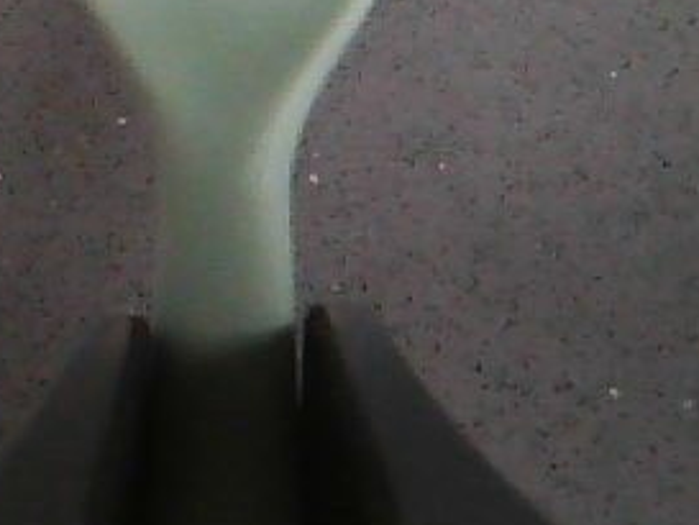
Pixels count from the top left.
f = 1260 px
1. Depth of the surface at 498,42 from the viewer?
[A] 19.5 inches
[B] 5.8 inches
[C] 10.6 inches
A
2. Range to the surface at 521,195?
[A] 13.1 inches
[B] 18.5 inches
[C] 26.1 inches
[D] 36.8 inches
B
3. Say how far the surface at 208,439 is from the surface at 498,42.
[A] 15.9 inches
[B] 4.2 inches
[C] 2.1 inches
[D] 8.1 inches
A
